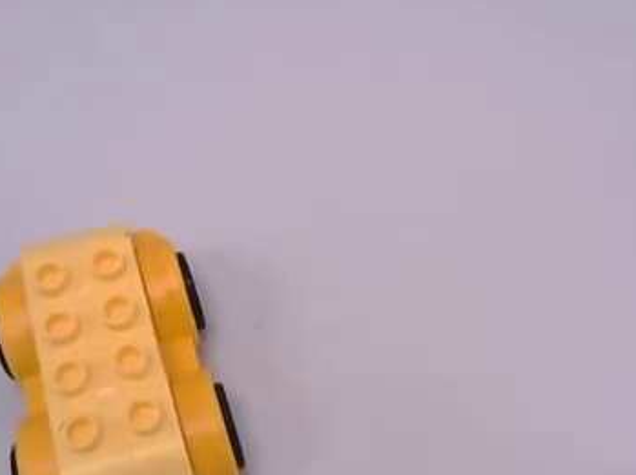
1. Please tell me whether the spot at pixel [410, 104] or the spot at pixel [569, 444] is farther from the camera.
The spot at pixel [410, 104] is deeper.
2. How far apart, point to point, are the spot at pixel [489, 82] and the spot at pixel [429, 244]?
Best guess: 0.088 m.
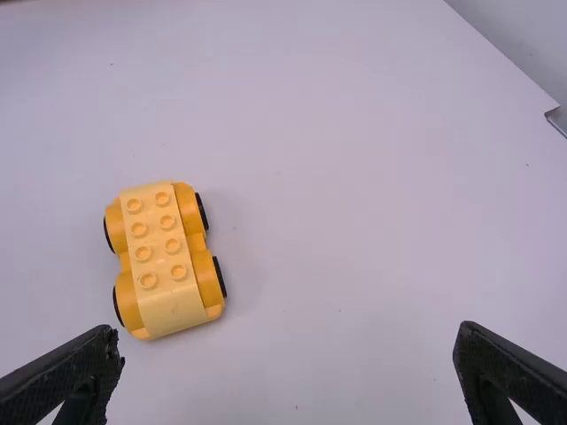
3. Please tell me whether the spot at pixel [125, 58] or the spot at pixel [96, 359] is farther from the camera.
The spot at pixel [125, 58] is deeper.
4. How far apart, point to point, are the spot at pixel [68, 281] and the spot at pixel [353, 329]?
Best guess: 0.184 m.
